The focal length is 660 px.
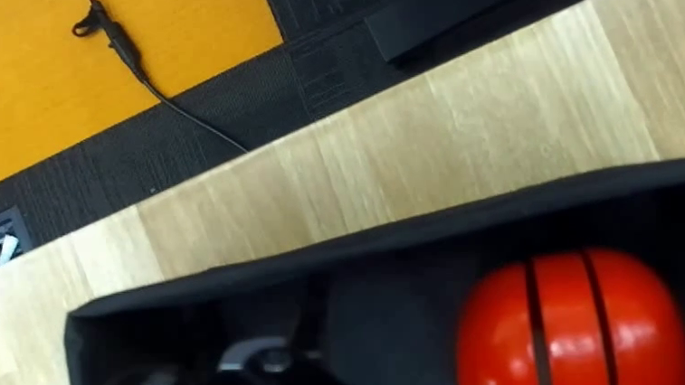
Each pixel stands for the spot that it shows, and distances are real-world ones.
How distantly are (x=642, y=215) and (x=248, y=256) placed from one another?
0.406ft

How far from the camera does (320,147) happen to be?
216 millimetres

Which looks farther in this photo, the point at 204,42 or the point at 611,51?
the point at 204,42

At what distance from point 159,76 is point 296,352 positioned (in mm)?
969

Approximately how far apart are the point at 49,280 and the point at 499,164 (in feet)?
0.523

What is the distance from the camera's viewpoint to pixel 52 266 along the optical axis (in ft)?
0.781

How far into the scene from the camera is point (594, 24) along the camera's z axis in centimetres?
19.7

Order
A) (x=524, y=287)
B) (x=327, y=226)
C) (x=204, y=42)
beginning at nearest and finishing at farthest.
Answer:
1. (x=524, y=287)
2. (x=327, y=226)
3. (x=204, y=42)

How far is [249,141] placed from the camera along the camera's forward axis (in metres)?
1.001

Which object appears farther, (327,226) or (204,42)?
(204,42)

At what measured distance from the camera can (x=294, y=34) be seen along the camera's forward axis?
98.1cm

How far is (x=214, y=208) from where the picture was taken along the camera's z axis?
22.4 centimetres

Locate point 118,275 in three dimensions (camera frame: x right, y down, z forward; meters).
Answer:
(-0.076, 0.029, 0.233)

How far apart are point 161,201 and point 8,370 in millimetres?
86

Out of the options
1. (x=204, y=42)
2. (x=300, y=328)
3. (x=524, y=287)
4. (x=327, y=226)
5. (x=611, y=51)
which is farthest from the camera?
(x=204, y=42)

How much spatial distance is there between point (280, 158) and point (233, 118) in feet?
2.643

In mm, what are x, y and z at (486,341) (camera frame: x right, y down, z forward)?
(34, 35, 152)

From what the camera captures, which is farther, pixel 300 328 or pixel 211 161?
pixel 211 161

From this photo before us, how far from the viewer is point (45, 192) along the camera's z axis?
1.089 meters

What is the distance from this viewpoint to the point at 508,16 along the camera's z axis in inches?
35.14

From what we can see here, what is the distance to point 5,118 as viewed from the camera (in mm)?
1098

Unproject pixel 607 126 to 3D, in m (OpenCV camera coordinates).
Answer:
(0.080, -0.020, 0.195)

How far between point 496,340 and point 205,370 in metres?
0.101
